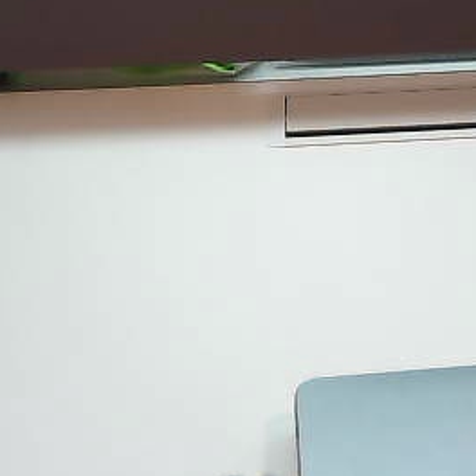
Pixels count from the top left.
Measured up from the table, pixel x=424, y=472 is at 2.2 centimetres.
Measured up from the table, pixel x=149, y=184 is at 0.0 centimetres.
